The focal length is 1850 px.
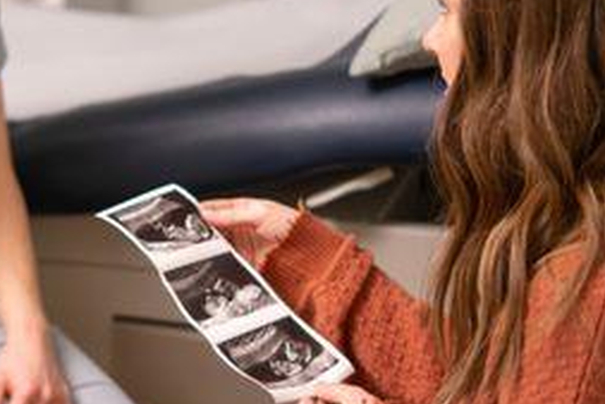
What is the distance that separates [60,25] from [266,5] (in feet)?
0.88

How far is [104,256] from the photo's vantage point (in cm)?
199

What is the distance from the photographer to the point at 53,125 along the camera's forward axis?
6.42ft

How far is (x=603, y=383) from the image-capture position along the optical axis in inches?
45.6

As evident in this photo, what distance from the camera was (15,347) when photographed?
5.91 ft

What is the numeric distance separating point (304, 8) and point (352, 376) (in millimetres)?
860

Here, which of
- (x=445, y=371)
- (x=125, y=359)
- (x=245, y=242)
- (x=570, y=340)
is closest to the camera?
(x=570, y=340)

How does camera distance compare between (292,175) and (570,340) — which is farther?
(292,175)

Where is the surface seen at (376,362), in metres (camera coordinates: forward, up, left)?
(1.57, -0.13, -0.06)

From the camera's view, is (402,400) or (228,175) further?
(228,175)

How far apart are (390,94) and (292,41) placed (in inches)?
14.5

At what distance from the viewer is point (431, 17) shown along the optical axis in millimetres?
1728

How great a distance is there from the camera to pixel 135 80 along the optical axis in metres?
2.04

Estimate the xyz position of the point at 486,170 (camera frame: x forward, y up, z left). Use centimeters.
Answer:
(127, 2, -12)

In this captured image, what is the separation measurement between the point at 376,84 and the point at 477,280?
1.81ft

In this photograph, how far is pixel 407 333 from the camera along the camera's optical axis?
5.16 feet

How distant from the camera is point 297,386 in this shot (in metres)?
1.47

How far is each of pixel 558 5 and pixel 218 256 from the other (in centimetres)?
48

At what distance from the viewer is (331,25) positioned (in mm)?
2190

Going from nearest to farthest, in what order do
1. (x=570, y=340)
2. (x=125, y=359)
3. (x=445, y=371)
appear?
(x=570, y=340) → (x=445, y=371) → (x=125, y=359)

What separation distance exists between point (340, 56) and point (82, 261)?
36cm

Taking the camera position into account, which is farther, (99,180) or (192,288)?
(99,180)

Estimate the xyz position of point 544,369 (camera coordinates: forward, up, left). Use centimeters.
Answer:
(118, -10, -15)
